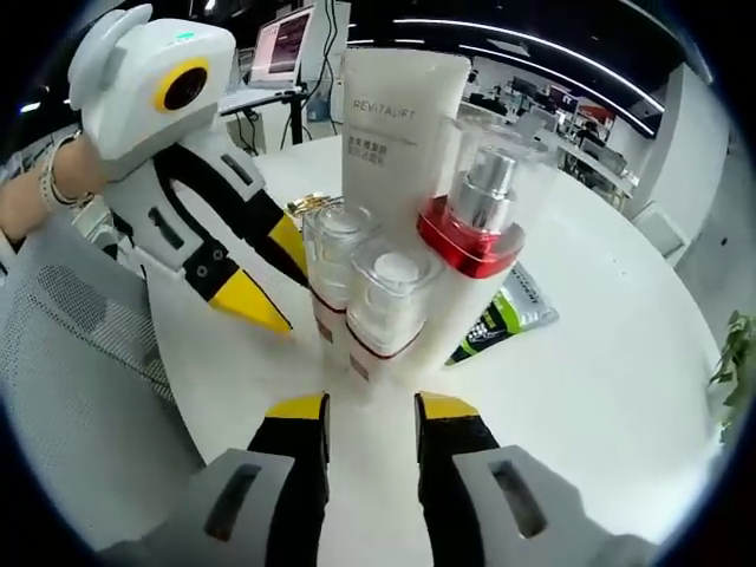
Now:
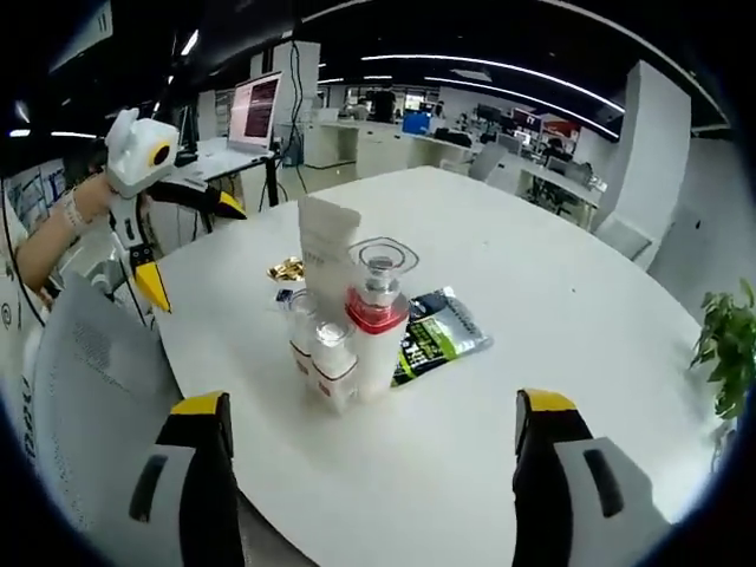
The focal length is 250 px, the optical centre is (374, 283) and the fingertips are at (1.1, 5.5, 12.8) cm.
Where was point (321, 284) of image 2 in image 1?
[374, 192]
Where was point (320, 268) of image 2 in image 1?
[378, 164]
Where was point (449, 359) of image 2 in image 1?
[511, 332]
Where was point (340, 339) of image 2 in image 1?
[413, 285]
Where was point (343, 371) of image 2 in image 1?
[400, 345]
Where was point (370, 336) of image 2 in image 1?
[467, 280]
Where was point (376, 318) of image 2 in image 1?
[483, 247]
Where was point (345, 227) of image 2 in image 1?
[439, 80]
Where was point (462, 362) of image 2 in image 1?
[523, 338]
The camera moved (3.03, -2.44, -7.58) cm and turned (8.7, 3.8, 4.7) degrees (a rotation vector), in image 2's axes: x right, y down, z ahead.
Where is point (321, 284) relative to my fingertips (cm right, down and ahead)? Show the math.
Match in image 1: (374, 192)
Lens distortion: small
Corrected for the turn = (374, 192) rotated by (-8.7, -3.8, -4.7) degrees = (352, 234)
Shift in y = 234 - 284 = -50 px
Pixels from centre = 234 - 283 = -49 px
Depth = (focal length × move down - pixels from centre × move ahead) / shift = (250 × (-2.44) - (-49) × (-7.58)) / (-50) = (-610 - 371.42) / (-50) = -981.42 / (-50) = 19.6 cm
Right of the camera = (x - centre x) × depth / focal length = (321 - 374) × 19.6 / 250 = -4.2 cm
Down from the camera = (y - centre y) × depth / focal length = (284 - 283) × 19.6 / 250 = 0.1 cm
Offset = (right, down, depth) - fingertips = (-4.2, 0.1, 19.6) - (1.1, 5.5, 12.8) = (-5.3, -5.4, 6.8) cm
Between the fingers? no
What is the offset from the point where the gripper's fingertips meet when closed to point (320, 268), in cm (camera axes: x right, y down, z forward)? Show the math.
Match in image 1: (378, 164)
Lens distortion: too large to triangulate
Depth by eye ≈ 18.0 cm
Right of the camera = (x - centre x) × depth / focal length = (320 - 374) × 18.0 / 250 = -3.9 cm
Down from the camera = (y - centre y) × depth / focal length = (268 - 283) × 18.0 / 250 = -1.1 cm
Offset = (right, down, depth) - fingertips = (-3.9, -1.1, 18.0) - (1.1, 5.5, 12.8) = (-5.0, -6.6, 5.2) cm
Between the fingers? no
